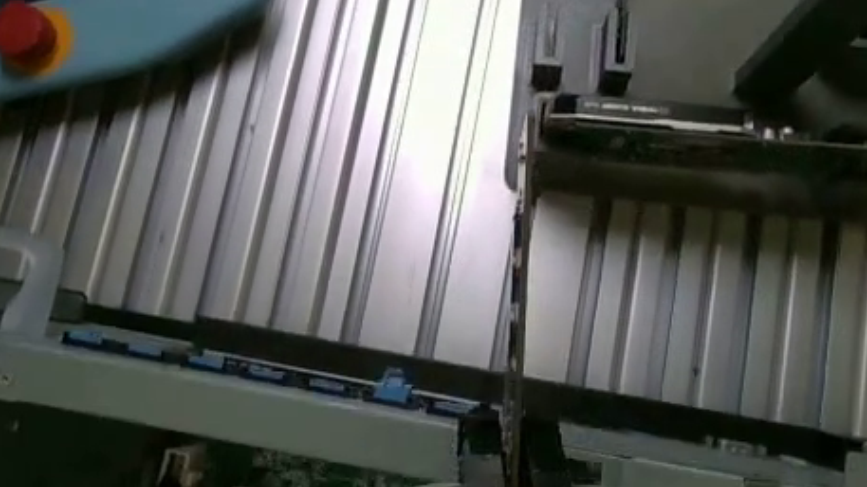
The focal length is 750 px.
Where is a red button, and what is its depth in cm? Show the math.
Location: (21, 31)
Edge pixels: (21, 2), (21, 59)
Span in the image = 59 - 2 = 57 px
Real span: about 2.8 cm
Distance from the camera = focal length * real span / span in the image = 750 * 2.8 / 57 = 36.8 cm
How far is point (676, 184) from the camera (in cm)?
38.8
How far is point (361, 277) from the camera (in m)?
0.387
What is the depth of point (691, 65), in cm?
39.8
